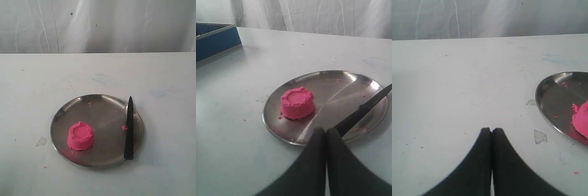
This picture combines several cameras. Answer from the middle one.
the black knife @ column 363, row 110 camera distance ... 0.400 metres.
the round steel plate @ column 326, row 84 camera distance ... 0.528 metres.
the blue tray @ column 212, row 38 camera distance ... 0.817 metres.
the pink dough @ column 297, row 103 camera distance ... 0.409 metres.
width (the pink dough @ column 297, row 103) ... 0.068 metres.
